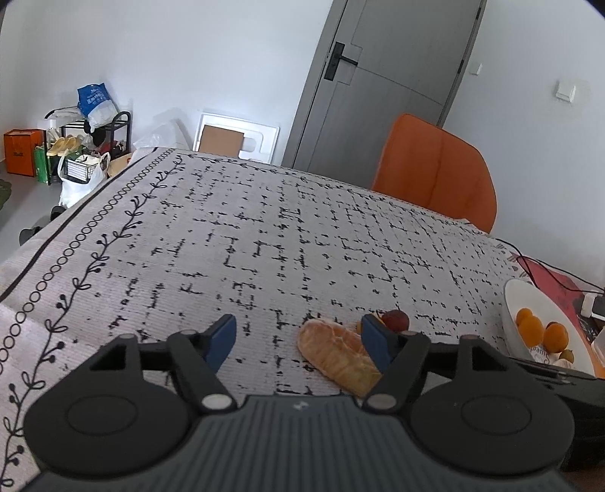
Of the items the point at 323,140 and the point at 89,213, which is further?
the point at 323,140

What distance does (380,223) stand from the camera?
368mm

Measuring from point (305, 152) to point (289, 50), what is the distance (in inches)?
24.08

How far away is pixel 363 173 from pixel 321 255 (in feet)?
4.99

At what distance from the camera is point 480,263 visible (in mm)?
377

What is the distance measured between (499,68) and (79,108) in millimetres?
2340

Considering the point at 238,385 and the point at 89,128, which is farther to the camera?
the point at 89,128

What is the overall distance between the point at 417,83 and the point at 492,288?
58.88 inches

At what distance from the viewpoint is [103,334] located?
13.8cm

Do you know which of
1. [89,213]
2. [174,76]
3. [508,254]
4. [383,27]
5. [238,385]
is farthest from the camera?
[174,76]

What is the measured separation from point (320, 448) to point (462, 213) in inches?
34.53

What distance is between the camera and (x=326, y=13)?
108.4 centimetres

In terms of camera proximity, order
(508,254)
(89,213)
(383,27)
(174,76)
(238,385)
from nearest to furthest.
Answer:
(238,385) < (89,213) < (508,254) < (383,27) < (174,76)

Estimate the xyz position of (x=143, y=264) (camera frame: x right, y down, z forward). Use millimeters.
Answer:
(-121, 9, 195)

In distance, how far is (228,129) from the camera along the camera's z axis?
1.43 metres

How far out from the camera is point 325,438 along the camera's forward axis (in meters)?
0.05

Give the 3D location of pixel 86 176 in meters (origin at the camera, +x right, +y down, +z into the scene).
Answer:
(-1.098, -0.390, 1.099)

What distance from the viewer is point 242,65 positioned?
1253 mm

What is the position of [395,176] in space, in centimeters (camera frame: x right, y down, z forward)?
(22.7, -18.3, 62.9)

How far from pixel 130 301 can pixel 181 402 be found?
13.9cm

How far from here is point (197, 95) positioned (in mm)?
1334

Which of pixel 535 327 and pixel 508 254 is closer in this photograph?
pixel 535 327

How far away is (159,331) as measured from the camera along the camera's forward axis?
0.16 m
